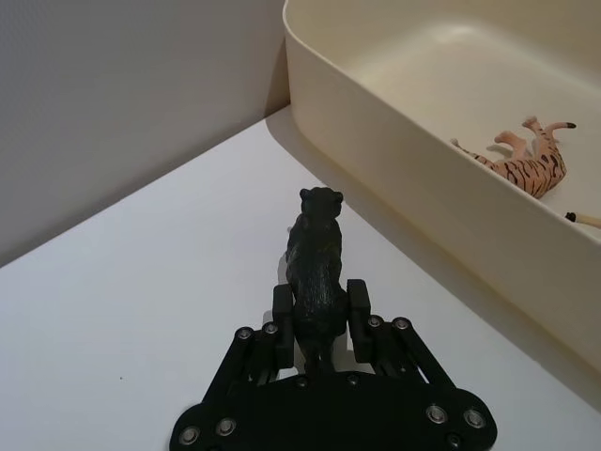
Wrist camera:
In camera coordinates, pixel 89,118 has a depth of 0.187 meters.
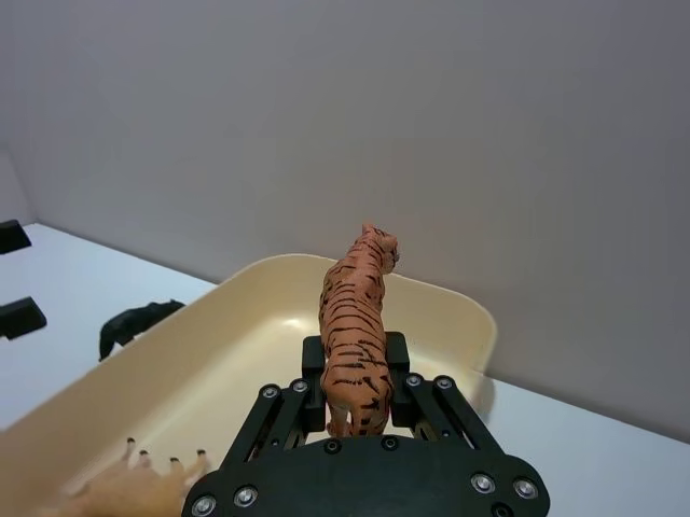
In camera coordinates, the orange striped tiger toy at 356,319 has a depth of 0.161 meters.
